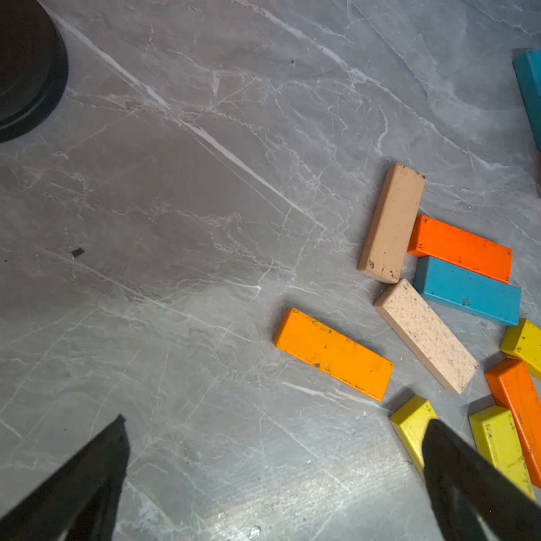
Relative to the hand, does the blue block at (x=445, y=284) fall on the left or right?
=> right
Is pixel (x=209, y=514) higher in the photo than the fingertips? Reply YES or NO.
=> NO
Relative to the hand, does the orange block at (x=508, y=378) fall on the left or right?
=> right
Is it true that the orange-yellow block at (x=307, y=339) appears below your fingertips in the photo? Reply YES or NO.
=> NO
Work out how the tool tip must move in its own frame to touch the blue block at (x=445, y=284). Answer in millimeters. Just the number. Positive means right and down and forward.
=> [131, 31, 143]
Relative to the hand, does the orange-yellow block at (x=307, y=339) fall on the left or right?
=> right
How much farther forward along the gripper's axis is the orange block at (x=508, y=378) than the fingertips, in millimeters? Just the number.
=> 113
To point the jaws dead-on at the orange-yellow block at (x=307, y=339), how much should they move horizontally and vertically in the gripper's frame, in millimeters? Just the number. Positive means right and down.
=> [20, 49]
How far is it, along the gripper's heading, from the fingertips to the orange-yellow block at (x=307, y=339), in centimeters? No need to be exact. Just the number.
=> 10
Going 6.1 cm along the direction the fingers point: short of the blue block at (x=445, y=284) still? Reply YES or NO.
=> YES
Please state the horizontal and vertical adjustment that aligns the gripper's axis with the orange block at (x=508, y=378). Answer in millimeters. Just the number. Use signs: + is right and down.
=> [182, 94]
